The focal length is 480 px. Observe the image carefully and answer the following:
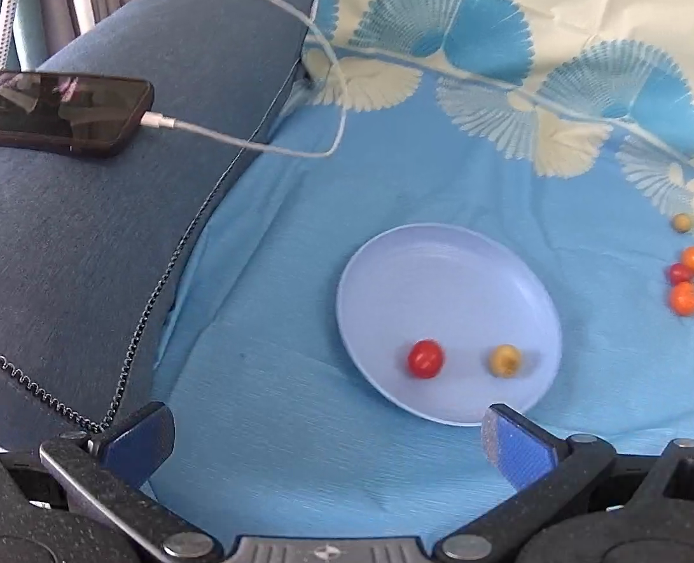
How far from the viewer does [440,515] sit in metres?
0.293

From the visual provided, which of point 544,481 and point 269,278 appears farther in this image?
point 269,278

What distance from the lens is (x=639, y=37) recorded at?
1.667ft

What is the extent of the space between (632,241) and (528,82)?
0.271 metres

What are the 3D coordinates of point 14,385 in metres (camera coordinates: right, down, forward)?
(-0.173, 0.053, 0.199)

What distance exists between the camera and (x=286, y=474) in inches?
11.99

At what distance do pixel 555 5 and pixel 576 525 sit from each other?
0.667 meters

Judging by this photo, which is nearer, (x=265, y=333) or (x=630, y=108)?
(x=265, y=333)

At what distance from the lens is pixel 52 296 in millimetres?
228

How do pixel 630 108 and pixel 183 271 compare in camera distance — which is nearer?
pixel 183 271

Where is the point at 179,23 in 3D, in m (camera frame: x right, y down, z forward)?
(-0.153, -0.242, 0.374)

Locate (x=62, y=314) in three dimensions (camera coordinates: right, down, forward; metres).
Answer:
(-0.160, 0.018, 0.233)

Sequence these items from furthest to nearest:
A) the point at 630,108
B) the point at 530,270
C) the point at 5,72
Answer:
the point at 630,108 → the point at 530,270 → the point at 5,72

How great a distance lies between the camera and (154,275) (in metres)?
0.331

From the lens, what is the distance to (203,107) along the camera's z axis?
0.360 metres

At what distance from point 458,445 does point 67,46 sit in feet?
1.537

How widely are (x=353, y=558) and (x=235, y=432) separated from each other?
0.924ft

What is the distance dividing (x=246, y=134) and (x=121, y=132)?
193 millimetres

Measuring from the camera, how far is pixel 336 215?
0.456 metres

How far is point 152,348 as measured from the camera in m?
0.335

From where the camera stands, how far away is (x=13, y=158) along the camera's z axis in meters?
0.239

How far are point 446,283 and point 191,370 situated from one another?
22.9cm

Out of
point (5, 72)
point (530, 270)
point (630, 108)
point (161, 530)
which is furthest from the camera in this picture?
point (630, 108)
